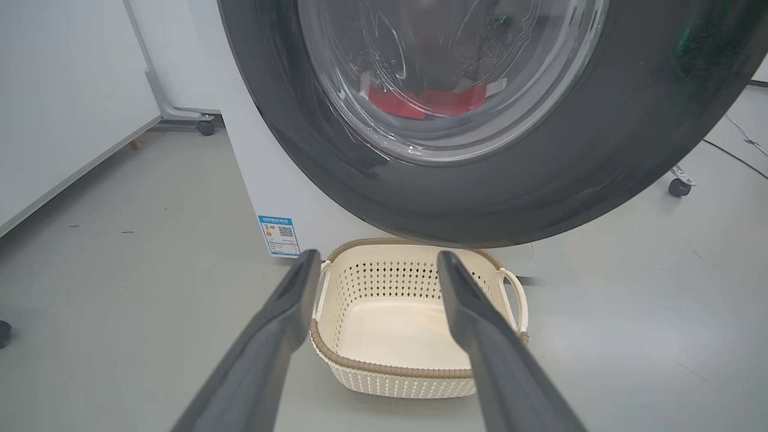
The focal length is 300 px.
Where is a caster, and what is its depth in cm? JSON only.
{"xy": [204, 128], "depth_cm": 105.4}
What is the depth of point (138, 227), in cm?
70.0
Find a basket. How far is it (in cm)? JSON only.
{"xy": [387, 348], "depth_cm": 48.1}
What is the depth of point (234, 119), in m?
0.42
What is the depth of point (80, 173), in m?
0.75
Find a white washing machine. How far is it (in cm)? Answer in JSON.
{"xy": [459, 123], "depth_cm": 40.5}
